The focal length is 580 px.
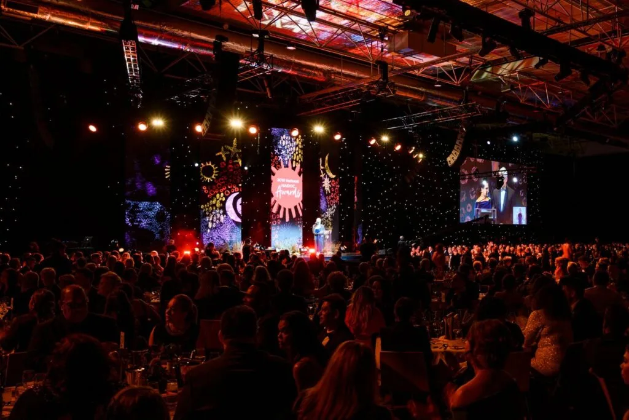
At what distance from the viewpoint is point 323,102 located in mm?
14688

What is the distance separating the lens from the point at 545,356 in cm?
442

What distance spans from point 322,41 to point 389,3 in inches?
90.7

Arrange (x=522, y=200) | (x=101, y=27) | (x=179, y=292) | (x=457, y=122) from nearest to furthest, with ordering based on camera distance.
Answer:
1. (x=179, y=292)
2. (x=101, y=27)
3. (x=457, y=122)
4. (x=522, y=200)

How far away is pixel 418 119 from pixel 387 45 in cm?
765

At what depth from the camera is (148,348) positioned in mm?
4156

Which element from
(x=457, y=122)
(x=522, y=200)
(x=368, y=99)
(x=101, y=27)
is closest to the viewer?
(x=101, y=27)

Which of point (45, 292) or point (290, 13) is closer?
point (45, 292)

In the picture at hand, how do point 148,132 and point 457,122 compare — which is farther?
point 457,122

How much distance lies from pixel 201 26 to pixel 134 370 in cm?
777

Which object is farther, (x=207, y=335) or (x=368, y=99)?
(x=368, y=99)

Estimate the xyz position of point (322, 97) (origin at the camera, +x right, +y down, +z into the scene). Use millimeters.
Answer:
(207, -2807, 14570)

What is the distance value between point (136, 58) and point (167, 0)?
1471 mm

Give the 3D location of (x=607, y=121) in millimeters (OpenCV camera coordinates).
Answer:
(9841, -2968, 19578)

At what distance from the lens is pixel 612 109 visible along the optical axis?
61.1 feet

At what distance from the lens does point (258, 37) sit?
10461 millimetres

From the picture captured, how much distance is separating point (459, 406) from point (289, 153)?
15.6 meters

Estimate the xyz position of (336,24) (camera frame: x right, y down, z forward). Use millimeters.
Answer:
(378, -3203, 10109)

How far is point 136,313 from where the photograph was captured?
206 inches

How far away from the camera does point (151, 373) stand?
348 centimetres

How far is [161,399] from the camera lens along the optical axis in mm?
1787

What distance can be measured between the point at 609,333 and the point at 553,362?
0.56 meters

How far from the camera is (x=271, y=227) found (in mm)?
17328
